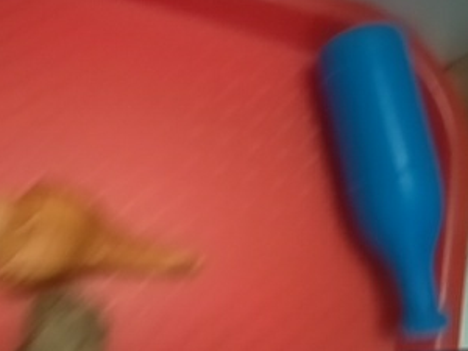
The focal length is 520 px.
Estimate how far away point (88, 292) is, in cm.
17.2
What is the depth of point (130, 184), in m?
0.181
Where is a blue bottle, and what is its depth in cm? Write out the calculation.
Position in the image: (382, 139)
Endpoints: (355, 29), (431, 336)
Apparent span = sqrt((431 - 355)**2 + (336 - 29)**2) = 316 px
Real span ~ 11.3 cm
Depth = focal length * real span / apparent span = 520 * 11.3 / 316 = 18.6 cm
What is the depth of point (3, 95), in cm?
17.3
